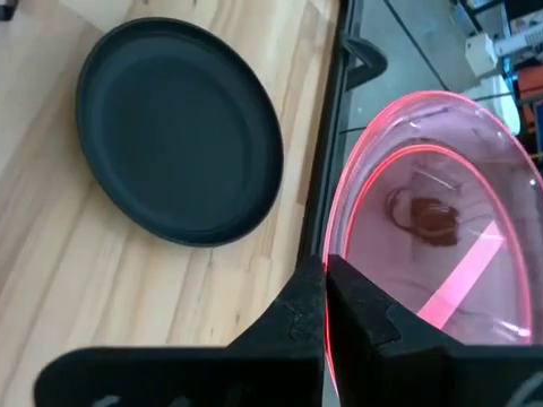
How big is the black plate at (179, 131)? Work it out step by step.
True size ~ 19.2 cm
Opposite edges: (109, 33), (249, 230)
Size in pixels = sqrt((249 - 109)**2 + (230 - 33)**2) = 242 px
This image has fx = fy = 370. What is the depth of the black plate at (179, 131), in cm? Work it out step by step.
Distance from the camera = focal length * true size / size in pixels = 370 * 19.2 / 242 = 29.4 cm
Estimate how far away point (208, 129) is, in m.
0.34
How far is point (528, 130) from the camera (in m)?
3.89
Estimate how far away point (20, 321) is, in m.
0.23
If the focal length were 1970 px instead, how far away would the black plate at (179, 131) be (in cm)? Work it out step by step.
Distance from the camera = focal length * true size / size in pixels = 1970 * 19.2 / 242 = 156.3 cm
